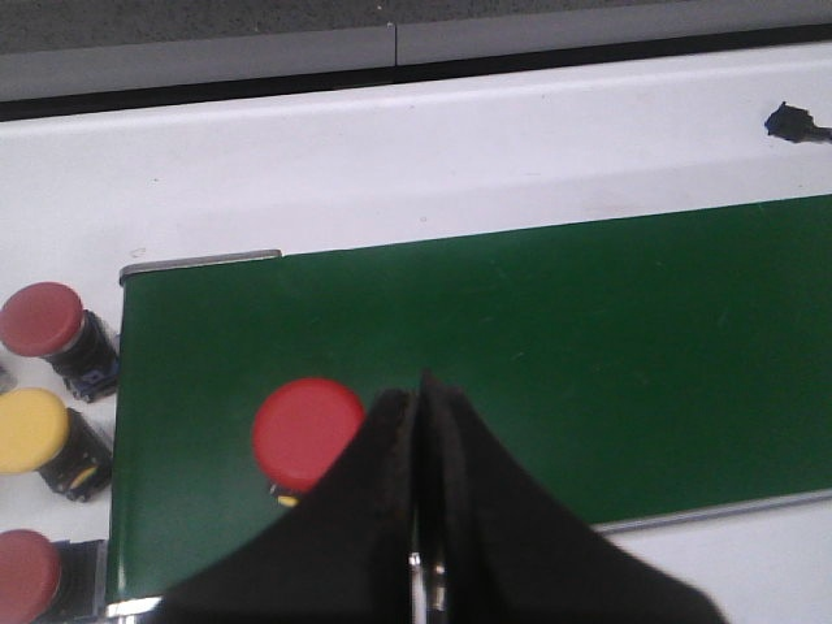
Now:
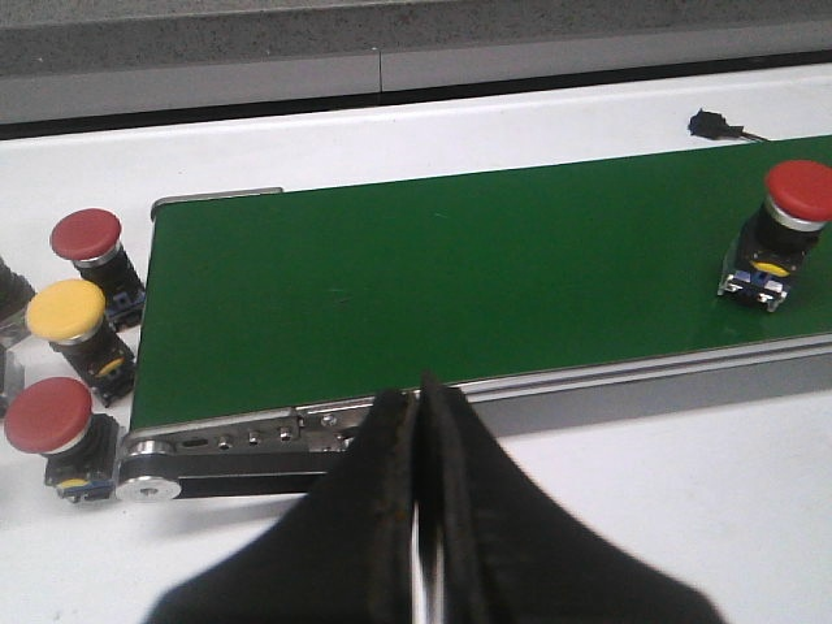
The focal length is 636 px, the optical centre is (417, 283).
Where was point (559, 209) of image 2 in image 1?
[620, 287]
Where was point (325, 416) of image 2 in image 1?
hidden
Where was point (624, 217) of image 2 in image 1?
[699, 300]
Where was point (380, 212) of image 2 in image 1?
[401, 287]
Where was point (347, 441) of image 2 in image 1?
hidden
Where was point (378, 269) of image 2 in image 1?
[401, 373]
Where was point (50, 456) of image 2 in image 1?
out of view
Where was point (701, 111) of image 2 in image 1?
[783, 105]
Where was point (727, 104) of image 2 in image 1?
[814, 94]
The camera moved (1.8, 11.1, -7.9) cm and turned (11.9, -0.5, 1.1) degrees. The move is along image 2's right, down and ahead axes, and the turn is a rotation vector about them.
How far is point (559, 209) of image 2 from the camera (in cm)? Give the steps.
In image 1: (620, 287)
Lens distortion: small
With the camera's turn undone = (620, 287) rotated by (-11.9, 0.5, -1.1) degrees = (632, 417)
Shift in y = 417 - 209 = 208 px
Pixels from centre = 417 - 283 = 134 px
Depth = (focal length * move down - pixels from centre * move ahead) / shift = (636 * 11.1 - 134 * (-7.9)) / 208 = (7059.6 - (-1058.6)) / 208 = 8118.2 / 208 = 39.0 cm
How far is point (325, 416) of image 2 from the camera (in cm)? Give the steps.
In image 1: hidden, so can't triangulate
Depth by eye ≈ 31.1 cm
